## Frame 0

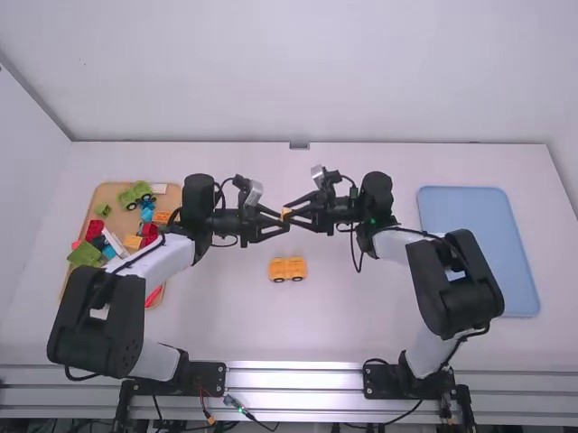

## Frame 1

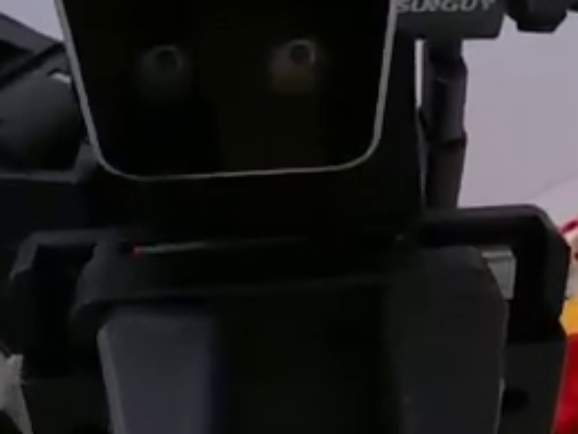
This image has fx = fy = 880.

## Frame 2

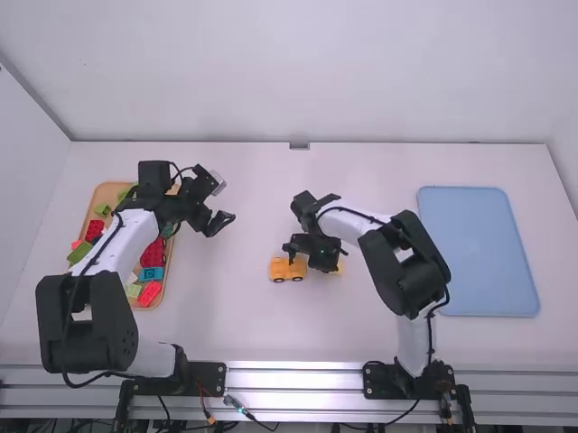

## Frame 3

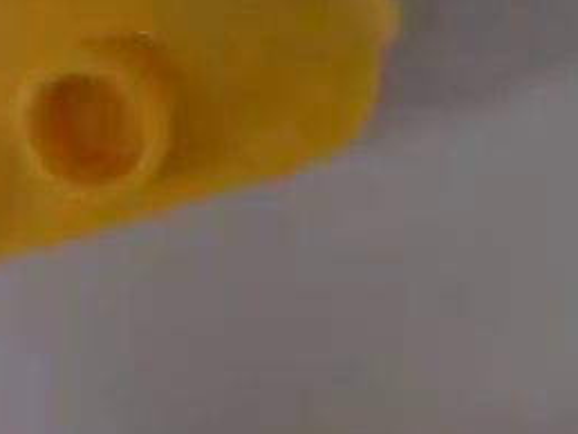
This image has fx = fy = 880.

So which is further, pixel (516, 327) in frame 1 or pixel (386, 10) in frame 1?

Pixel (516, 327) in frame 1

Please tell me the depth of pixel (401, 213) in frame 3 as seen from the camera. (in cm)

Approx. 7.9 cm

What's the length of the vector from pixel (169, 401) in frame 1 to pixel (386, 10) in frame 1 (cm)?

Approx. 6.3 cm

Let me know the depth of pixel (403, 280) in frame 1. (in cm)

Approx. 14.5 cm

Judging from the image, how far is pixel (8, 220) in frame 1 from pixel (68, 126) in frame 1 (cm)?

Approx. 3.5 cm

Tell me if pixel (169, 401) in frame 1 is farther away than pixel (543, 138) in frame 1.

Nope

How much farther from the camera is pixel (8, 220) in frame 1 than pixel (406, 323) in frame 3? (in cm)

14.3 cm

